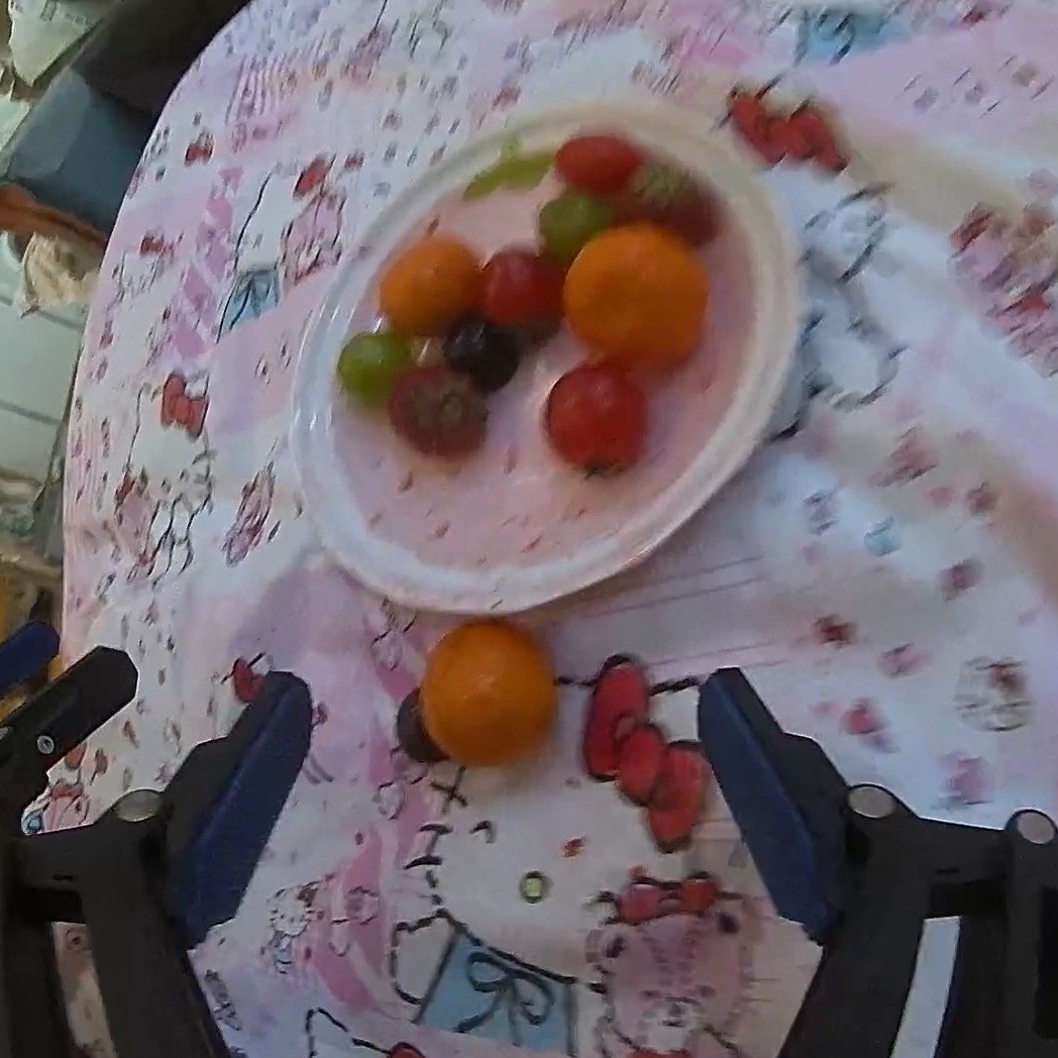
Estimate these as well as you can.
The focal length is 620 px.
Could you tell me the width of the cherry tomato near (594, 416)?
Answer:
Something like 3.0cm.
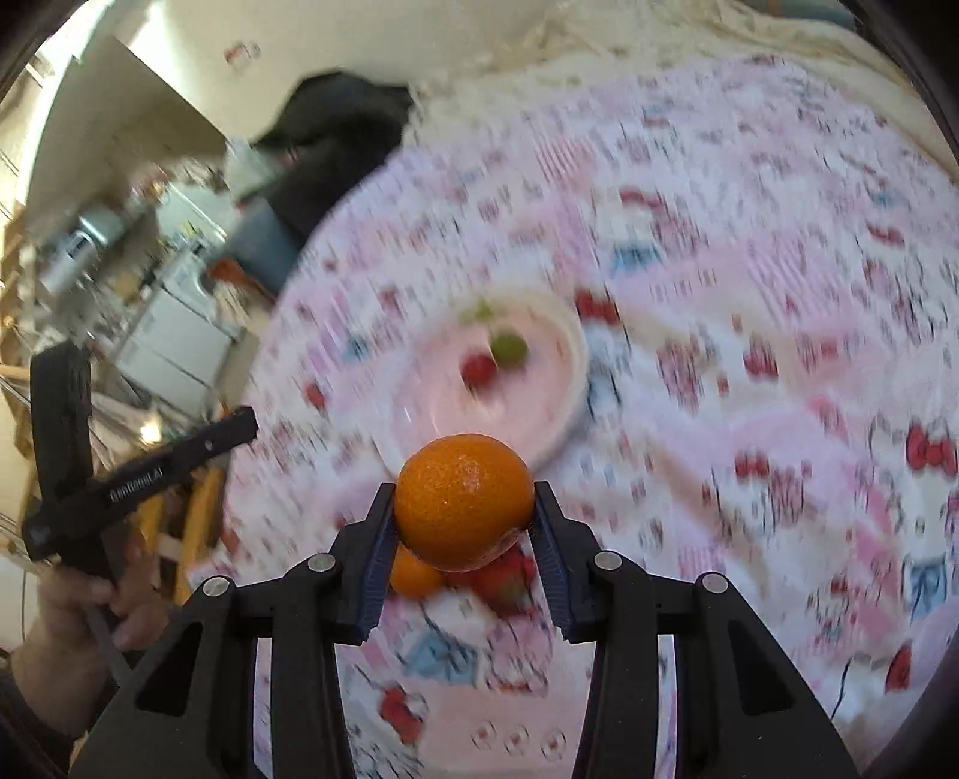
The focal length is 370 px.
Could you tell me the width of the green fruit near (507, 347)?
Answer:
Something like 3.0cm.
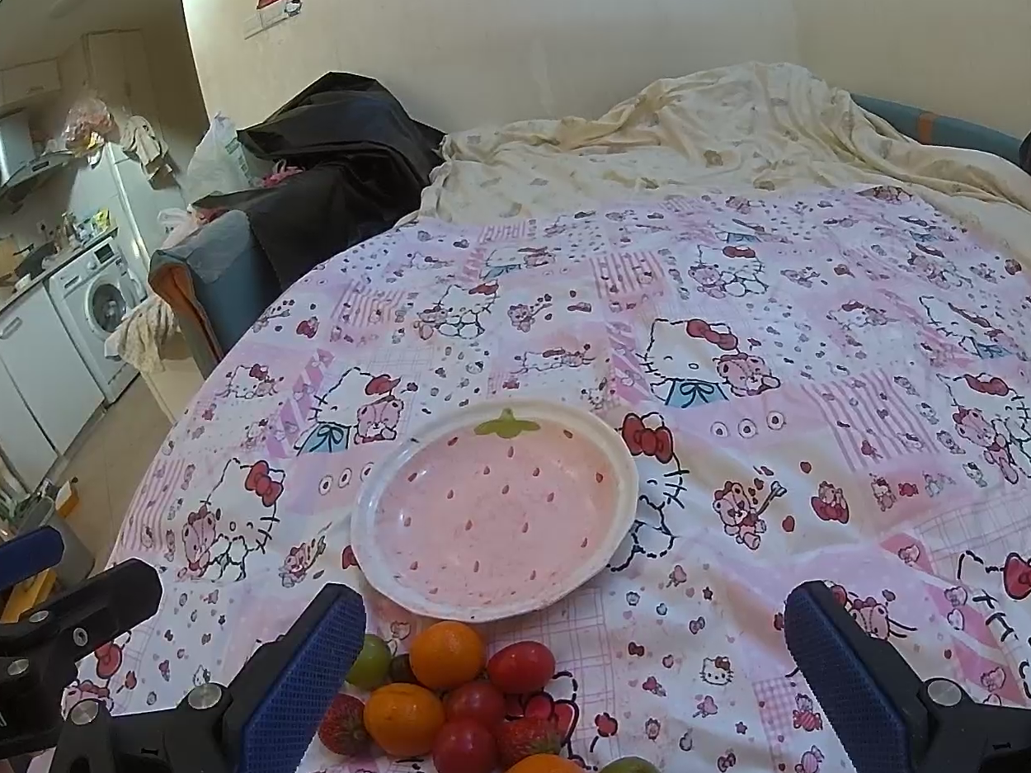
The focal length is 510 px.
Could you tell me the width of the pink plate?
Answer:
Something like 19.6cm.
